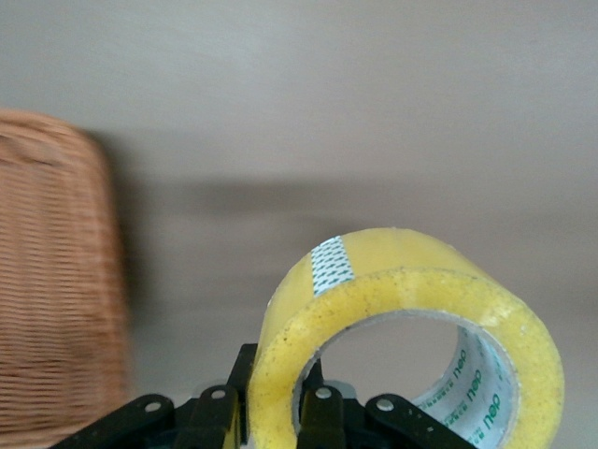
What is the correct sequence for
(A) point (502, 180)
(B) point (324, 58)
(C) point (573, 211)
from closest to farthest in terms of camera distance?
(B) point (324, 58), (A) point (502, 180), (C) point (573, 211)

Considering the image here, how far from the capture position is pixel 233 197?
11.66 inches

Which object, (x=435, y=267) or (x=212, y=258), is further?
(x=212, y=258)

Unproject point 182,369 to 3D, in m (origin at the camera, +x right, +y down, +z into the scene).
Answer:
(-0.111, 0.131, 0.334)

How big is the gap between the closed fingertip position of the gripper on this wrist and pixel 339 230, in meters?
0.17

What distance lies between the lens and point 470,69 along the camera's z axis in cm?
29.6

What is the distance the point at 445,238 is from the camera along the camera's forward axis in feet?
1.11

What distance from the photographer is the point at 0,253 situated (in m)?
0.28

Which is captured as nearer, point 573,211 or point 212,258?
point 212,258

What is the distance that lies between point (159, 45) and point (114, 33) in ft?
0.10

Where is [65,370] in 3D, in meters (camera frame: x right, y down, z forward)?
(-0.203, 0.123, 0.309)

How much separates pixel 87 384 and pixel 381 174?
303 mm

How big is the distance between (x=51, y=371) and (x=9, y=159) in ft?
0.59

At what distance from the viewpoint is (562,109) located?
319 mm

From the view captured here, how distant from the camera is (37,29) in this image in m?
0.24

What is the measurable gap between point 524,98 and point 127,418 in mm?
361

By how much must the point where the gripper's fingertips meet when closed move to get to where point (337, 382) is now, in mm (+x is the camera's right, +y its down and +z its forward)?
(47, 93, 201)

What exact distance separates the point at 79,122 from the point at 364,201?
0.23 meters

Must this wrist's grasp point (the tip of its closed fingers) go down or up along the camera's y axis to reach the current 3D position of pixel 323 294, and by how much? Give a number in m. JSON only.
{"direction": "up", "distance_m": 0.040}

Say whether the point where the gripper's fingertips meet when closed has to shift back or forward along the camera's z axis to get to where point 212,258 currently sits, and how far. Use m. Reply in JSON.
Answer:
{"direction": "forward", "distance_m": 0.144}

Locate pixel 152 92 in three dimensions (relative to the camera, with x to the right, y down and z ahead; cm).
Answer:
(-11.0, -10.0, 26.4)

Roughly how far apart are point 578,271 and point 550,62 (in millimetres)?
212

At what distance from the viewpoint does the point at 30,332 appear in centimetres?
30.1

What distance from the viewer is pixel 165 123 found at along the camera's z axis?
0.27 m

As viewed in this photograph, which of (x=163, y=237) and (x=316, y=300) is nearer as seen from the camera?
(x=316, y=300)

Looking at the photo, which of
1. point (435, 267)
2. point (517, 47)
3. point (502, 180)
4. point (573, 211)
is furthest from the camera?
point (573, 211)

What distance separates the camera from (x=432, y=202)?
0.33m
